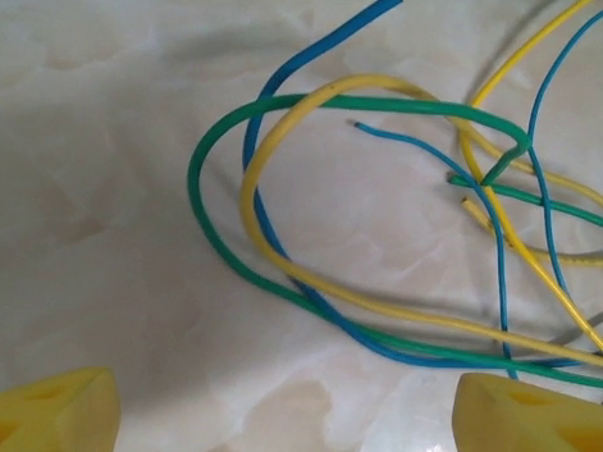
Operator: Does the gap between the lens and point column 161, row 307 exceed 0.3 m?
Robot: No
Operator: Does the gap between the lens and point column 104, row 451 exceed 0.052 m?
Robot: Yes
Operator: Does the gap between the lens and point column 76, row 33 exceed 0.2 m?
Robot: No
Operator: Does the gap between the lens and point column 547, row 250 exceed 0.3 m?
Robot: No
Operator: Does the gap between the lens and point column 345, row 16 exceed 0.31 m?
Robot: No
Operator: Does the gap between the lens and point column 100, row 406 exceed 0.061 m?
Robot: Yes
